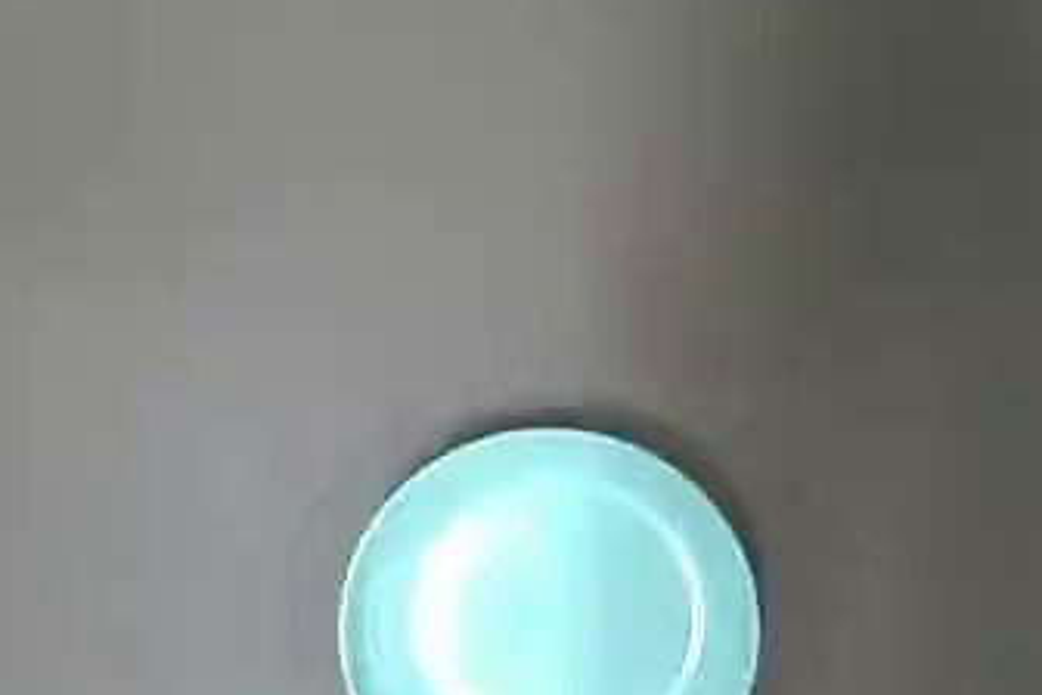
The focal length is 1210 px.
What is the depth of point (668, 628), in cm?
59.4
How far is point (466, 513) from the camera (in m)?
0.59
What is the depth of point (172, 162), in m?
0.59
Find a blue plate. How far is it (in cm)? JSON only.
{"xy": [550, 603], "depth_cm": 59.6}
